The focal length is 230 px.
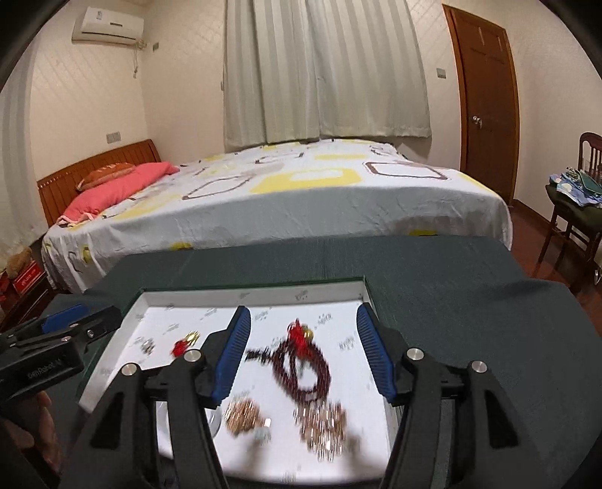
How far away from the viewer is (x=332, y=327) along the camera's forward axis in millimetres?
245

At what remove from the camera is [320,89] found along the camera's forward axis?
4.712ft

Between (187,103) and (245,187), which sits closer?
(245,187)

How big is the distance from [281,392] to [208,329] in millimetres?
129

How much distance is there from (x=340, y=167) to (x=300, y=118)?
1.207 meters

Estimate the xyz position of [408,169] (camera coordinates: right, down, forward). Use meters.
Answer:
(0.302, -0.245, 0.591)

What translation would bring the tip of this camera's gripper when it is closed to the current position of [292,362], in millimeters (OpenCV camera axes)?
(-13, 70, 79)

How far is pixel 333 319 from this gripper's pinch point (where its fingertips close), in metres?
0.136

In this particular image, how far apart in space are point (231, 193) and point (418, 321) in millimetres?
495

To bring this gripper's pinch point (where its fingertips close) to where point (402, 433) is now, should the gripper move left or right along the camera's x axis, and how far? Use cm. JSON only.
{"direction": "right", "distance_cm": 2.5}

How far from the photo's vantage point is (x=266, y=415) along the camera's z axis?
164mm

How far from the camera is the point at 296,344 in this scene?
0.713 ft

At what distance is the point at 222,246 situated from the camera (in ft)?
1.682

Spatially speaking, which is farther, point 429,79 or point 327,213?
point 429,79

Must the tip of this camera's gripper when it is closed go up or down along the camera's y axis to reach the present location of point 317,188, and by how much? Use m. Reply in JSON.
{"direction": "up", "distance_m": 0.170}

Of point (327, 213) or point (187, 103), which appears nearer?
point (327, 213)

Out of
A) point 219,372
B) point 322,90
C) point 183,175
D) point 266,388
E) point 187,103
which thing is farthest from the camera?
point 187,103

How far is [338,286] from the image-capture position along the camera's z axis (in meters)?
0.268

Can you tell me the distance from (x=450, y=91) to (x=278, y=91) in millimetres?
1458

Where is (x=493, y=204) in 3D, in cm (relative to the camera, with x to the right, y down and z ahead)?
(44.8, -11.5, 40.0)

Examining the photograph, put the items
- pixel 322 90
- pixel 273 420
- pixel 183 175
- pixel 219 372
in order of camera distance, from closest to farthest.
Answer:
pixel 219 372 → pixel 273 420 → pixel 183 175 → pixel 322 90

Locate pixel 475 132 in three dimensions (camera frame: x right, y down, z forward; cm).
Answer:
(152.8, -108.4, 142.0)

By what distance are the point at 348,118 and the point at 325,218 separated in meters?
1.435

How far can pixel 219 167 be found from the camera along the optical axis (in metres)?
1.127

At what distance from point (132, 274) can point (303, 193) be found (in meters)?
0.437

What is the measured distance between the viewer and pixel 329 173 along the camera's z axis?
56.9 cm

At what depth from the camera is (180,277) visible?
40.3cm
